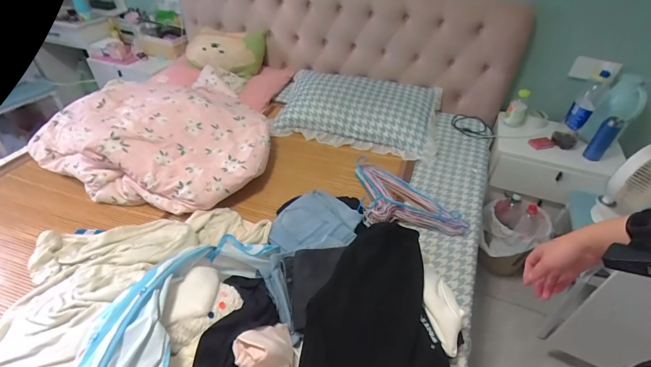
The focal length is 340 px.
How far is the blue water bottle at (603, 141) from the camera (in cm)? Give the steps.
Edge pixels: (617, 117), (589, 160)
Real size ≈ 20.4 cm
Size in the image = √((617 − 589)² + (160 − 117)²) = 51 px
Distance = focal length × real size ÷ size in the image = 340 × 20.4 ÷ 51 = 136.0 cm
